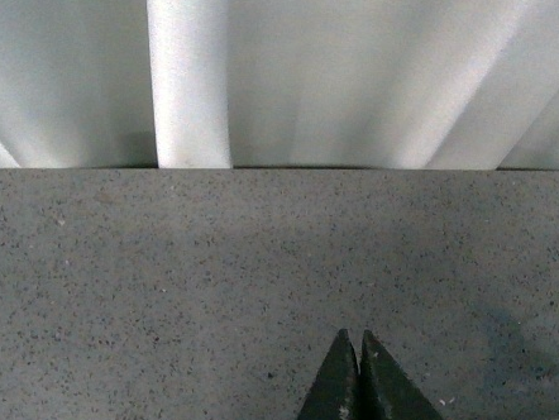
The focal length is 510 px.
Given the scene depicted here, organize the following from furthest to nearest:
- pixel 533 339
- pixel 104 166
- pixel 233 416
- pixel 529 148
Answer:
pixel 529 148 → pixel 104 166 → pixel 533 339 → pixel 233 416

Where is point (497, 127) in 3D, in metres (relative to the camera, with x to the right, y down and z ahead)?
(0.167, -0.063, 0.383)

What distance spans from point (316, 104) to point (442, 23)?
100mm

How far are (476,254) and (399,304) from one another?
0.266 ft

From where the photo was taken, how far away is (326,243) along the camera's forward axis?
0.367 meters

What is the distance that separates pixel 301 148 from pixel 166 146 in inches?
4.35

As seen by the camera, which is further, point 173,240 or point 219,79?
point 173,240

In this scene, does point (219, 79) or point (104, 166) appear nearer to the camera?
point (219, 79)

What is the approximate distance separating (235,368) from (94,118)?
7.68 inches

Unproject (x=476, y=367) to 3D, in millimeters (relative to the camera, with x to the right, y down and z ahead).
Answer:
(133, 107, 330)

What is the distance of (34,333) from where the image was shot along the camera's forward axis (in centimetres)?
30.5

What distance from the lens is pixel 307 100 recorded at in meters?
0.368

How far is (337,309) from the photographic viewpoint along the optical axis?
339mm

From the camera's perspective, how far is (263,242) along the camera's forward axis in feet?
1.182

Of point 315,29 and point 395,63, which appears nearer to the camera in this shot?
point 315,29

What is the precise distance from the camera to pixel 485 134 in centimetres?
38.9

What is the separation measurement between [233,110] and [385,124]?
125 mm

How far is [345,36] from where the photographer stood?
32.5 centimetres

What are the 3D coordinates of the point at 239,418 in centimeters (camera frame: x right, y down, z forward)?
(-2.4, 12.3, 29.2)

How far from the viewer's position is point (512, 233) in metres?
0.396

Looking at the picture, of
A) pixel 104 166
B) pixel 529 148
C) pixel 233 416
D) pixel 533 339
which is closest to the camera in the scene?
pixel 233 416

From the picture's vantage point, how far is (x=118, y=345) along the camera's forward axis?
307mm

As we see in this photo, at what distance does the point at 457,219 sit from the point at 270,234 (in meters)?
0.151
